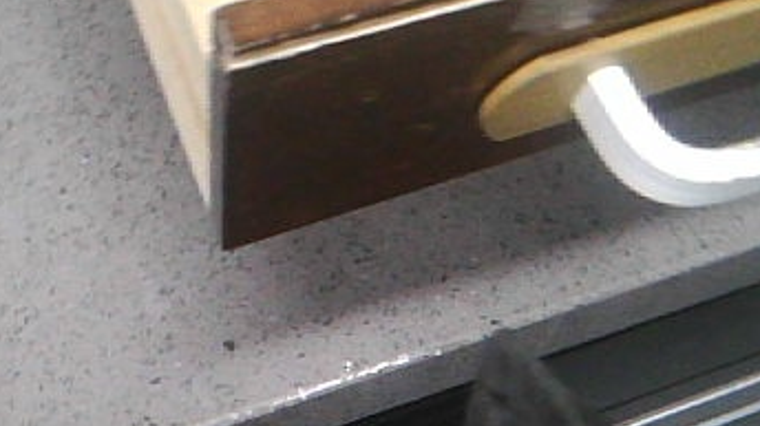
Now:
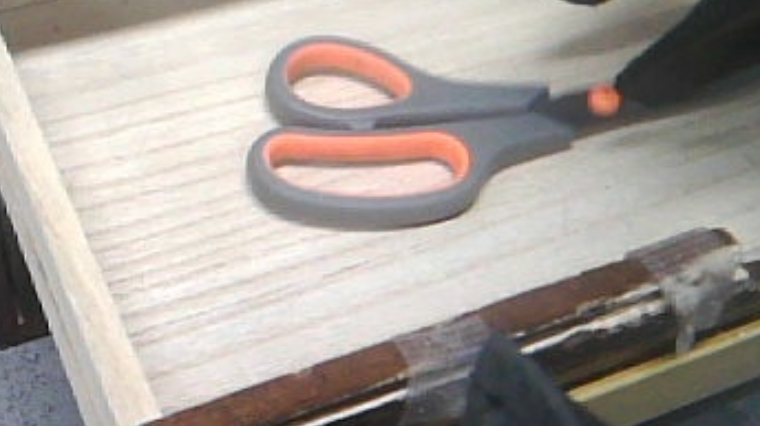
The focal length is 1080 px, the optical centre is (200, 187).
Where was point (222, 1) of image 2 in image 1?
out of view
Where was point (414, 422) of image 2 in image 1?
[528, 29]
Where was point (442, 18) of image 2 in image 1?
out of view
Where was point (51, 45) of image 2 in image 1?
out of view
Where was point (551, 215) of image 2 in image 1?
out of view
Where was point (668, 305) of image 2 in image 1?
out of view
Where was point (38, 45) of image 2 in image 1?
out of view
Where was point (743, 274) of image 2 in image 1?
out of view
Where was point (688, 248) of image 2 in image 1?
out of view
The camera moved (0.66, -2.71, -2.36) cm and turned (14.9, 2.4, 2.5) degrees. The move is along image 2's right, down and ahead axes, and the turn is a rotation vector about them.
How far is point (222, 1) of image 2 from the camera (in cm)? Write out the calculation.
In image 1: out of view, so can't triangulate
Depth ~ 39.4 cm
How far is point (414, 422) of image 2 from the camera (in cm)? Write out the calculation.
In image 1: (528, 29)
Lens distortion: small
With the camera's turn undone = (528, 29) rotated by (-14.9, -2.4, -2.5) degrees = (476, 299)
Shift in y = 299 - 422 = -123 px
Pixels from centre = 299 - 187 = 112 px
Depth = (focal length * move down - pixels from centre * move ahead) / shift = (1080 * (-2.71) - 112 * (-2.36)) / (-123) = (-2926.8 - (-264.32)) / (-123) = -2662.48 / (-123) = 21.6 cm
